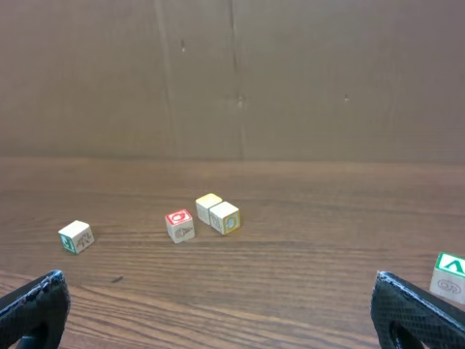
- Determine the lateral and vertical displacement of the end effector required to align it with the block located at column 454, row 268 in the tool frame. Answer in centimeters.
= right by 22.2, down by 13.3
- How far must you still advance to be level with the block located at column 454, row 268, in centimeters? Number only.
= 16.0
